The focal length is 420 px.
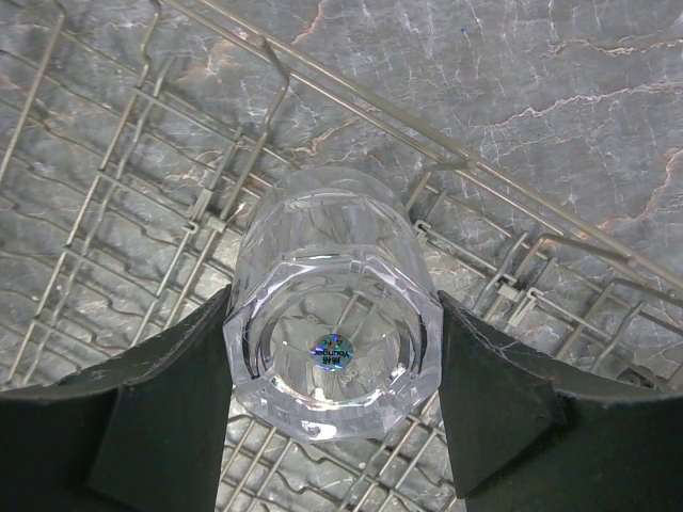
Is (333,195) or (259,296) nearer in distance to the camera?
(259,296)

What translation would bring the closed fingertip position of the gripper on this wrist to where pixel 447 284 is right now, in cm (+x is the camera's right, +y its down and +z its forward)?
(7.3, 0.1, 13.1)

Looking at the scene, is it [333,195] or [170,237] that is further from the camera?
[170,237]

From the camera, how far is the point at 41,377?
0.307m

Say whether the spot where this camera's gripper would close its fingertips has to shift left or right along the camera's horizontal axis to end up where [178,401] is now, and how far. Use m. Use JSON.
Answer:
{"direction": "left", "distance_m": 0.031}

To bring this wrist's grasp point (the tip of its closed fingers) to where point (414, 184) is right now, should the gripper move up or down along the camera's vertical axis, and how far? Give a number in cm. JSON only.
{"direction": "up", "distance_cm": 6.5}

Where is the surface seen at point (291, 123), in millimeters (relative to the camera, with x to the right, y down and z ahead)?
(-32, -87, 268)

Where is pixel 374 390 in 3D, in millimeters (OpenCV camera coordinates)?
(10, 40, 125)

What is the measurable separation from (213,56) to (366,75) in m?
0.098

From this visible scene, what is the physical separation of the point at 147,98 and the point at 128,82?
0.021m

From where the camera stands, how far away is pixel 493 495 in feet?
0.285

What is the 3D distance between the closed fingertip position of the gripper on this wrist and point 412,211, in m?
0.140

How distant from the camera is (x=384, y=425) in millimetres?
124

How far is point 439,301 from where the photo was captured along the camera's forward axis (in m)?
0.129

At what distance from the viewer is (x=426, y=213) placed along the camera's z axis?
0.894 feet

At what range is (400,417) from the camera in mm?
124

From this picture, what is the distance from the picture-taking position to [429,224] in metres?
0.269

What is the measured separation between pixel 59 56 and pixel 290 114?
0.157 metres

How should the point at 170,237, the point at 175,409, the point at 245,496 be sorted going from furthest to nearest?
the point at 245,496 > the point at 170,237 > the point at 175,409

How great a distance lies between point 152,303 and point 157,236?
0.047m

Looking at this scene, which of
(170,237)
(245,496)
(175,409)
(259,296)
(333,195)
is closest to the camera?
(175,409)

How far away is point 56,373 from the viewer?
0.306 metres

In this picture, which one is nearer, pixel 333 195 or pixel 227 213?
pixel 333 195

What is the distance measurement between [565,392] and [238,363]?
3.43 inches

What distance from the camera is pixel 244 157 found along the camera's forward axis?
10.75 inches

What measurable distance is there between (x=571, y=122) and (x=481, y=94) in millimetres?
59

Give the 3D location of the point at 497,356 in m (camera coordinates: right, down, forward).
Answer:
(0.033, 0.021, 0.088)
